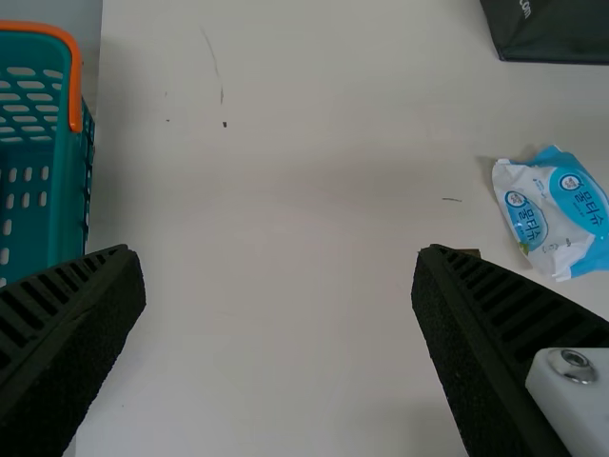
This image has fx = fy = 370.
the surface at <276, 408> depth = 31.5 cm.
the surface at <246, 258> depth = 35.1 cm.
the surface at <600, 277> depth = 40.1 cm.
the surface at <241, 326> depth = 33.2 cm.
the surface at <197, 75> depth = 40.3 cm.
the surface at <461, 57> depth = 46.9 cm.
